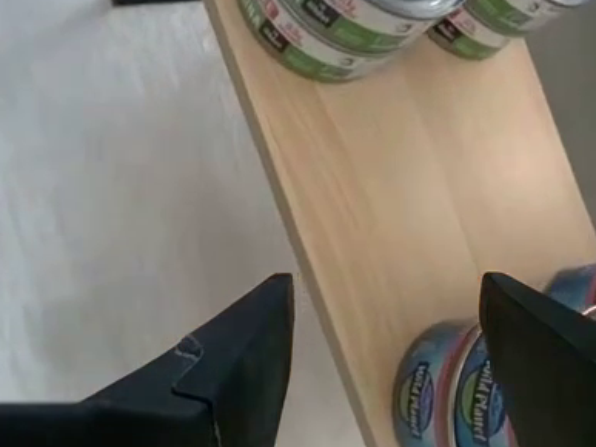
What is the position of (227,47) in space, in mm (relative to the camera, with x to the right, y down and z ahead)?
(-31, -78, 224)

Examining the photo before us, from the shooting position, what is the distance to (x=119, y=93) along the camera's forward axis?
346 millimetres

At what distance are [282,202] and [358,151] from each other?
46 mm

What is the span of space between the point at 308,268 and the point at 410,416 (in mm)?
76

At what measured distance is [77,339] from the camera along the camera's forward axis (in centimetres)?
31.0

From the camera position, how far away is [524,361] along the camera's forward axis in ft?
0.273

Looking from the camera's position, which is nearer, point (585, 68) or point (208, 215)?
point (208, 215)

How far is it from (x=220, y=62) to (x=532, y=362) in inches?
13.55

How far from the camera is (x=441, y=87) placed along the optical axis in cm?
26.9

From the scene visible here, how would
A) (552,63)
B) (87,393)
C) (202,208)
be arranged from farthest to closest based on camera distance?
(552,63) → (202,208) → (87,393)

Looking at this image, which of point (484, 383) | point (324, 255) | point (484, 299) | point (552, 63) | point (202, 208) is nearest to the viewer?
point (484, 299)

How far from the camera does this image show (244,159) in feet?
1.220

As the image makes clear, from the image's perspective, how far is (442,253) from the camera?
0.821 feet

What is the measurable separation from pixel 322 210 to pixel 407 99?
81 millimetres

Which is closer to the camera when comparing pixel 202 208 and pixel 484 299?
pixel 484 299

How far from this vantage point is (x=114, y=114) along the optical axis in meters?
0.342

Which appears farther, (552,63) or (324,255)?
(552,63)

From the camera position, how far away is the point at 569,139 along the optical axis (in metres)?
1.831

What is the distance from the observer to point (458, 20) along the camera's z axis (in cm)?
25.7

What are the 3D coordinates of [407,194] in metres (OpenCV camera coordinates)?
(0.055, -0.014, 0.247)

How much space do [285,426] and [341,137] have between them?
0.215 meters

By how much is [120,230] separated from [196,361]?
0.916 feet

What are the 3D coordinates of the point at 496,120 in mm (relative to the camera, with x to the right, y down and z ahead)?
(117, -60, 282)
